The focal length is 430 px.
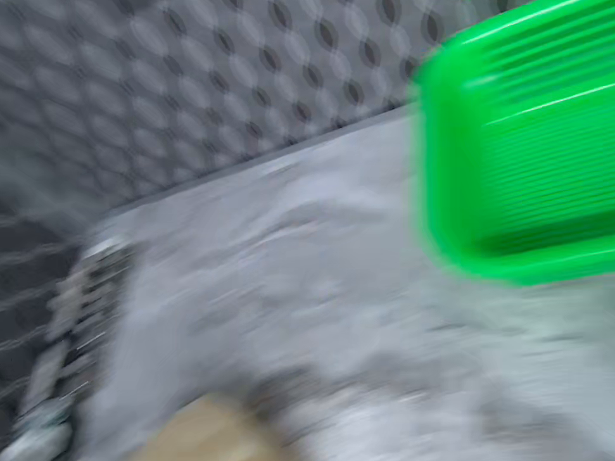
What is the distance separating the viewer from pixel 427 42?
541 millimetres

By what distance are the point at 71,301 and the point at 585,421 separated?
70.5cm

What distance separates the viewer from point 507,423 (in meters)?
0.311

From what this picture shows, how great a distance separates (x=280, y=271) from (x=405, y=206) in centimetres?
17.0

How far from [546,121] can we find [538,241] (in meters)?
0.146

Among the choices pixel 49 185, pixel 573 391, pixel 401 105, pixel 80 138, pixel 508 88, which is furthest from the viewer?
pixel 49 185

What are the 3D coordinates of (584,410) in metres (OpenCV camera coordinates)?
(0.214, 0.130, 0.286)

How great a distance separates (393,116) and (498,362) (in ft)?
1.179

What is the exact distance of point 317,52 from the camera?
575 millimetres

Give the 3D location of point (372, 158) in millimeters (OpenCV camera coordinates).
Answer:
(89, -86, 560)

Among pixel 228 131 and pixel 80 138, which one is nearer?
pixel 228 131

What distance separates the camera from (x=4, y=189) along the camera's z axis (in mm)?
794

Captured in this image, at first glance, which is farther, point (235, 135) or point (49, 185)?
point (49, 185)

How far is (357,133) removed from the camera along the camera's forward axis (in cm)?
60.1

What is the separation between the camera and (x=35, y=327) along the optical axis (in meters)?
0.772

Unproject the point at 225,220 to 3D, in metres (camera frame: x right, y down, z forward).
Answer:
(-0.111, -0.010, 0.647)

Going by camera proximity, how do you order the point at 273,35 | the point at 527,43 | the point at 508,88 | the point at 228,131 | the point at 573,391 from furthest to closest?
1. the point at 228,131
2. the point at 273,35
3. the point at 508,88
4. the point at 527,43
5. the point at 573,391

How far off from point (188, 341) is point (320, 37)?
0.390 metres

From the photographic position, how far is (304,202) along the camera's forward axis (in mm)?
580

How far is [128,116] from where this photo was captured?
2.279ft

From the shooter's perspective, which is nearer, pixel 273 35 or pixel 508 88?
pixel 508 88

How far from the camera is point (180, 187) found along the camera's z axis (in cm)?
77.3

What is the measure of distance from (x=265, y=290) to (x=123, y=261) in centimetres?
28.2
